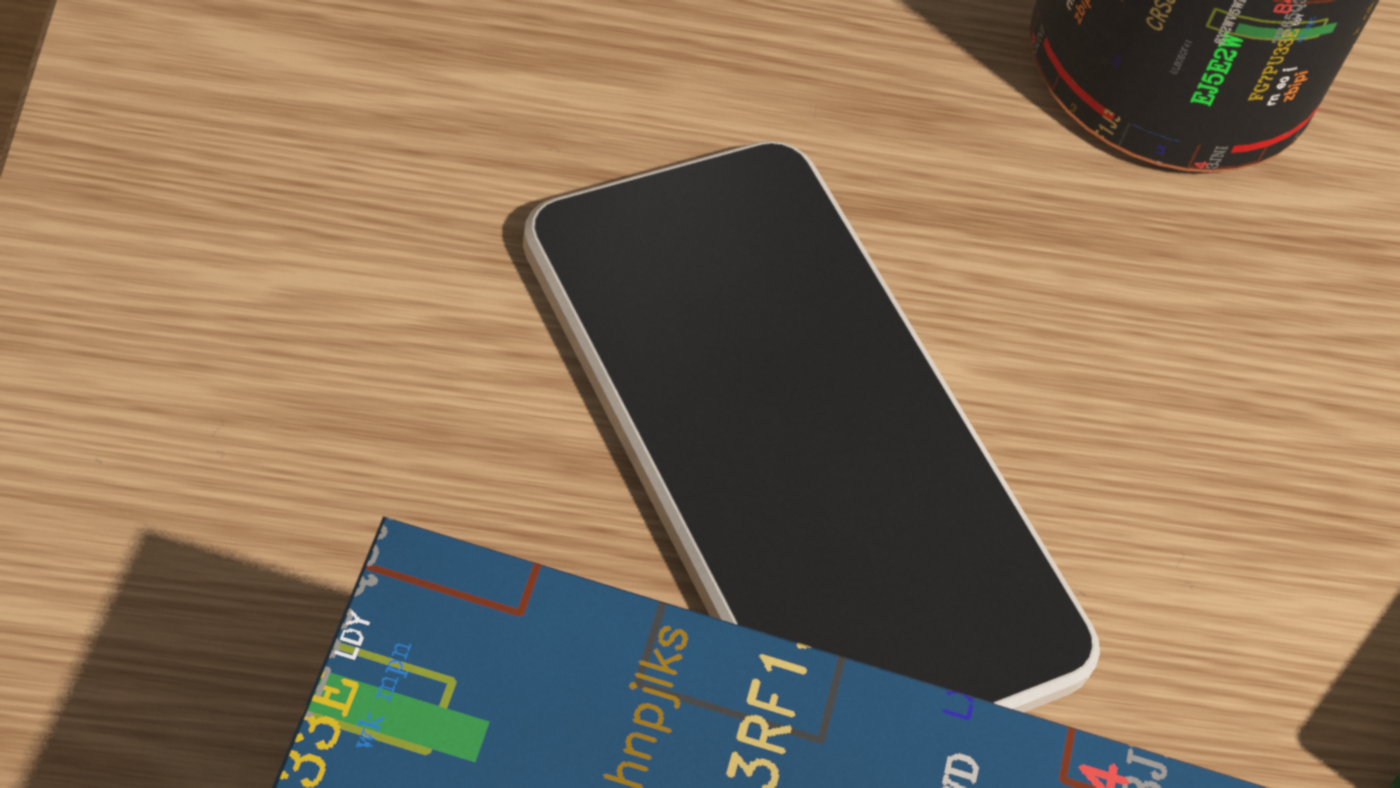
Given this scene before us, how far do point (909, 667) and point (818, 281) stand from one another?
3.76 inches

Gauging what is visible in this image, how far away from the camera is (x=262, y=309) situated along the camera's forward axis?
478 mm

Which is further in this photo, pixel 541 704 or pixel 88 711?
pixel 88 711

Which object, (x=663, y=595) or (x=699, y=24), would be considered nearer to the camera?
(x=663, y=595)

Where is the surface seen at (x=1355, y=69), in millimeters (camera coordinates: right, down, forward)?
(168, -83, 569)

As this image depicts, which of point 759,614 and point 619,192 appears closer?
point 759,614

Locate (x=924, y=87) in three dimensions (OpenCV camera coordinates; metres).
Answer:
(0.055, -0.075, 0.543)

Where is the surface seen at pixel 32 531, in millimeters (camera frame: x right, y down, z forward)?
(-132, 27, 441)

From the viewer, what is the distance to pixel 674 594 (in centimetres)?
45.5

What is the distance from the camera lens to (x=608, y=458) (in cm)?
47.0

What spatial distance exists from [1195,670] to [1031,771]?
0.325ft

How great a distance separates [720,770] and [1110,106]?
0.745 ft

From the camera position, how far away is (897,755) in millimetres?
374

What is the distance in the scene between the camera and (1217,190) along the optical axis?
1.767 ft

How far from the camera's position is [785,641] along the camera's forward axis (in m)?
0.38

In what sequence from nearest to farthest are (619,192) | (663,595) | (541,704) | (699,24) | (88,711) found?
(541,704) → (88,711) → (663,595) → (619,192) → (699,24)

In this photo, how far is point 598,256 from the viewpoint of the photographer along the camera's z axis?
0.49 meters

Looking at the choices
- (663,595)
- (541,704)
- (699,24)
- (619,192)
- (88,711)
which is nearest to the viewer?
(541,704)

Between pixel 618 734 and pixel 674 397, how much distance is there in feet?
0.39

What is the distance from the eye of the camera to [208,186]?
0.49 meters

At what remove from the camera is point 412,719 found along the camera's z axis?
0.36 meters

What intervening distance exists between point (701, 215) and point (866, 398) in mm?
58

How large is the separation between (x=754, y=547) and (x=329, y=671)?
11.4 cm
